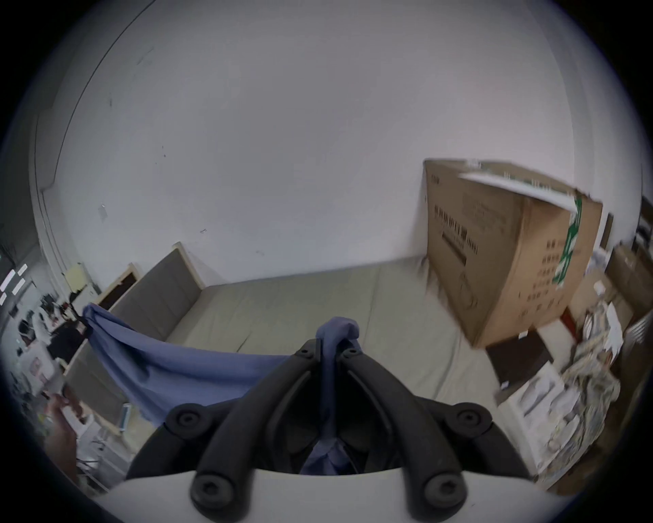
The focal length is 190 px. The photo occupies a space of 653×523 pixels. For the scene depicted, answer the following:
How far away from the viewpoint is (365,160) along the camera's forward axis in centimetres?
77.3

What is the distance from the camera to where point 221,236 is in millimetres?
1043

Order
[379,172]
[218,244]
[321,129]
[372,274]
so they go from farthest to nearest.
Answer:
1. [218,244]
2. [372,274]
3. [379,172]
4. [321,129]

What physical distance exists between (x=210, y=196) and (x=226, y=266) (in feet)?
1.500

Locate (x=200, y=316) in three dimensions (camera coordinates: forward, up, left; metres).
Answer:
(0.952, -0.321, 0.743)

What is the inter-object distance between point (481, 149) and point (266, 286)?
1.374 metres

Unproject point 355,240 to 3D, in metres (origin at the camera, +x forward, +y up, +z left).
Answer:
(0.988, 0.112, -0.151)

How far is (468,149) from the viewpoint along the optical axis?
65.9 centimetres

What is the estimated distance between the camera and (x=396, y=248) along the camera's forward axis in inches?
38.92

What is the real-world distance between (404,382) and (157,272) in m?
1.335

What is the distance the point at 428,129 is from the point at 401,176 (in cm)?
26.7

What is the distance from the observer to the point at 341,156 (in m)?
0.774

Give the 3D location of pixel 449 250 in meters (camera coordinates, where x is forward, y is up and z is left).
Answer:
(0.673, 0.045, -0.494)

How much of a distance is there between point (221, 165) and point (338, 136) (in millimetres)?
601

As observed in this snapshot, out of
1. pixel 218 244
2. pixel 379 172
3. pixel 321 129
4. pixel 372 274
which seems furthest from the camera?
pixel 218 244

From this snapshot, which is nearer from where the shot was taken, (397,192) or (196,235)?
(397,192)

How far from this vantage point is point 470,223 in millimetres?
485

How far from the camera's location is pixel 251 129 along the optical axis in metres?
0.720

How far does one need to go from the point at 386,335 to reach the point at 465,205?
0.515 meters

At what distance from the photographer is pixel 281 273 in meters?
1.140

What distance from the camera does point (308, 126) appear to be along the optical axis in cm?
70.8

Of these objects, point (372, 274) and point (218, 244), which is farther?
point (218, 244)

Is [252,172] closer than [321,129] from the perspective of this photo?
No
